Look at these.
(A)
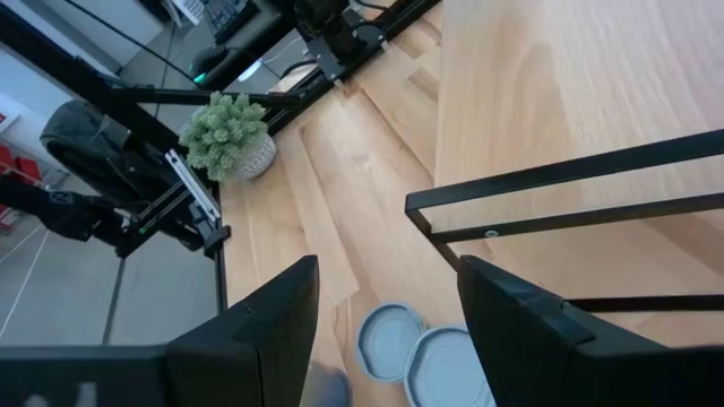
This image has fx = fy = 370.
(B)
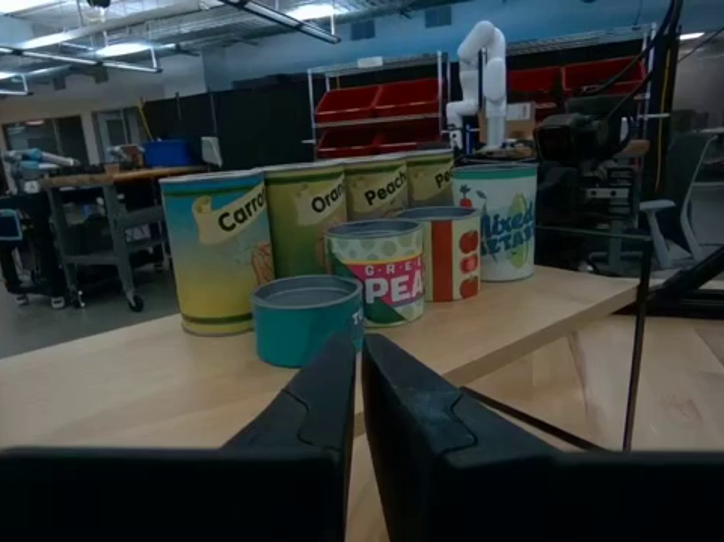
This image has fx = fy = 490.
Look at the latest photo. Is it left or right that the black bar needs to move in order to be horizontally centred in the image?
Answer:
left
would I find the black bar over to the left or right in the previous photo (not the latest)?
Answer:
right
